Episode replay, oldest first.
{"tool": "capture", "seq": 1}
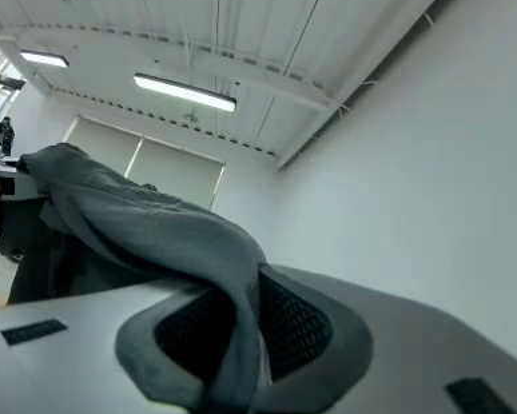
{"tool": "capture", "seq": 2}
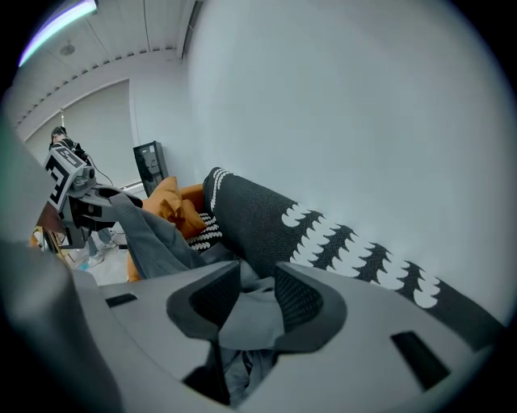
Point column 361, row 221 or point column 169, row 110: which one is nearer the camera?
I'd say point column 361, row 221.
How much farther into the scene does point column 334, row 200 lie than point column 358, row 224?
Point column 334, row 200 sits 0.03 meters further back.
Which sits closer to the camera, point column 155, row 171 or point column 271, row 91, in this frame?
Should be point column 271, row 91.
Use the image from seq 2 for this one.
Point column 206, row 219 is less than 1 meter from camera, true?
yes
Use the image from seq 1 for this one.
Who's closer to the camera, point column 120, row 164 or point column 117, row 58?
Point column 117, row 58 is in front.
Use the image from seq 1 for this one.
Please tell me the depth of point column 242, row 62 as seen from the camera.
The camera is 1.58 meters from point column 242, row 62.
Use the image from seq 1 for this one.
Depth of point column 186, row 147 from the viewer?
Point column 186, row 147 sits about 3.32 meters away.
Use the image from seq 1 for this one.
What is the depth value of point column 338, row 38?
Roughly 1.13 meters from the viewpoint.
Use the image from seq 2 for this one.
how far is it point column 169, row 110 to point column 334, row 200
Around 2.64 meters, point to point.
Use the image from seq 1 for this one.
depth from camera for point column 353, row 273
I'd estimate 1.21 meters.
